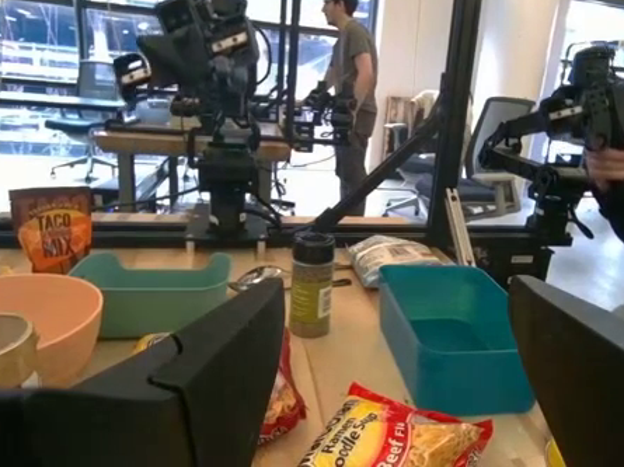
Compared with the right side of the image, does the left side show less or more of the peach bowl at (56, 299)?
More
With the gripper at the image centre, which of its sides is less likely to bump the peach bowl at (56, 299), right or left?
Right
